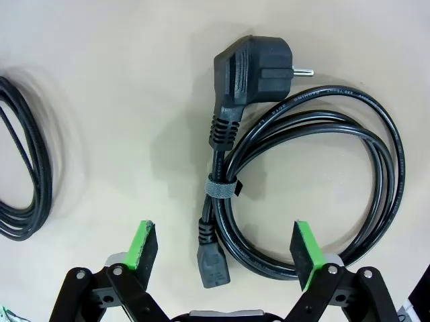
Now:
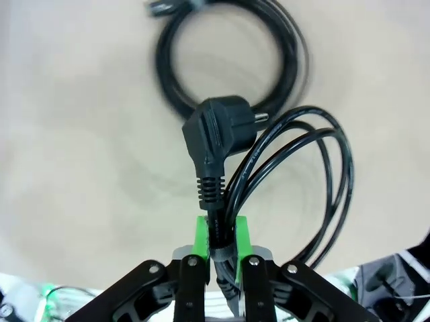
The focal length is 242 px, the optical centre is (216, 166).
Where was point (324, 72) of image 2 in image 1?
[84, 176]
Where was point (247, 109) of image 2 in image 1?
moved
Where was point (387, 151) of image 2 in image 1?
[239, 281]
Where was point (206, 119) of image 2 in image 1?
moved
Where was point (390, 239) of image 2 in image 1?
out of view
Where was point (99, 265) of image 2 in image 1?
out of view
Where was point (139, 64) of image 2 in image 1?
out of view
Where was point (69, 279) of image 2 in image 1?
out of view
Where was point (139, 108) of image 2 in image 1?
out of view
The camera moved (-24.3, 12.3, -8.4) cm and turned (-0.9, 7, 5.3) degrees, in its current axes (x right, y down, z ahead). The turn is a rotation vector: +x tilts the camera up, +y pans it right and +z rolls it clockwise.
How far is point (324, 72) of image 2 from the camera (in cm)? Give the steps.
Same point in image 1: (84, 176)
Lens distortion: too large to triangulate
Estimated depth ≈ 24.0 cm
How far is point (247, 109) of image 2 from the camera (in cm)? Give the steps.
Same point in image 1: it moved, so can't triangulate
Estimated depth ≈ 13.1 cm
